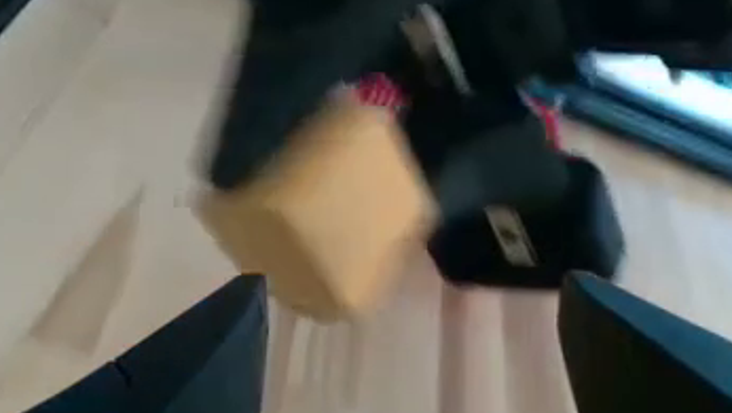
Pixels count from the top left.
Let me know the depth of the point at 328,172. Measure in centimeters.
Depth: 12.5 cm.

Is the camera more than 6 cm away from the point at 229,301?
Yes.

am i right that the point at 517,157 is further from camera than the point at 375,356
No.

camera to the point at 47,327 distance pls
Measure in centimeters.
Approximately 32.8 cm.

